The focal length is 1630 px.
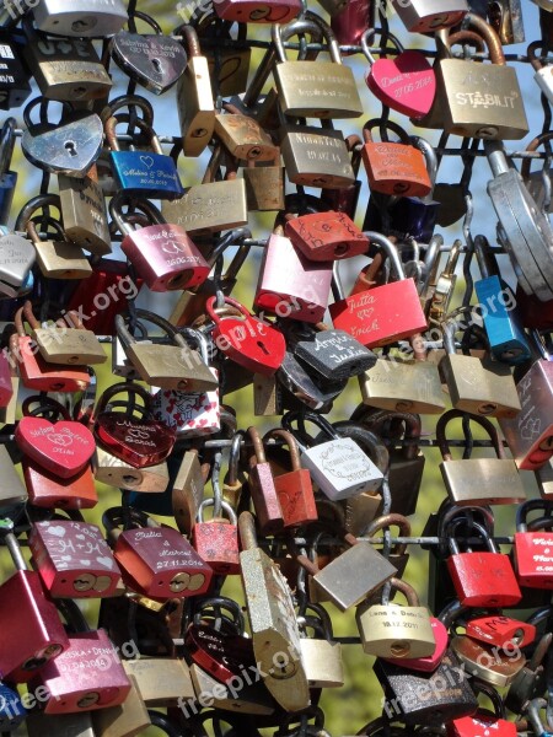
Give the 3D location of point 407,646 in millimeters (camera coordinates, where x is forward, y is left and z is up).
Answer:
(2523, -203, -432)

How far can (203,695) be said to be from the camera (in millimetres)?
2430

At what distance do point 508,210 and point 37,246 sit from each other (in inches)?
31.5

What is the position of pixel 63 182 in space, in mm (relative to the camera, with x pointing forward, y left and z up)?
(2564, 336, 293)

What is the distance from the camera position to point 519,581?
2691mm

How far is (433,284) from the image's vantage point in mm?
2932

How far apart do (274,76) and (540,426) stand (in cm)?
75

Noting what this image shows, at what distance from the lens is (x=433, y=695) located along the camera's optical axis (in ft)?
8.36

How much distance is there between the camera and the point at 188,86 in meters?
2.74

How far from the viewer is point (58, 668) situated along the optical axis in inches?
90.4

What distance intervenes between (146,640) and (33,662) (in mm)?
303

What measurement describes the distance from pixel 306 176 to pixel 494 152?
0.41m

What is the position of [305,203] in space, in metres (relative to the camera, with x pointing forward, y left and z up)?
(2.85, -0.05, 0.29)

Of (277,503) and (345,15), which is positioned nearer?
(277,503)

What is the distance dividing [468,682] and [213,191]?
2.99 feet

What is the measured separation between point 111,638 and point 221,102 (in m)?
0.95

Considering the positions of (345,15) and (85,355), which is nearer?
(85,355)

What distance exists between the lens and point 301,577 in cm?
261

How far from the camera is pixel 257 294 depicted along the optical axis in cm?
267

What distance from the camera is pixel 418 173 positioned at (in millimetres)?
2807

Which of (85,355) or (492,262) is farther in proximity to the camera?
(492,262)
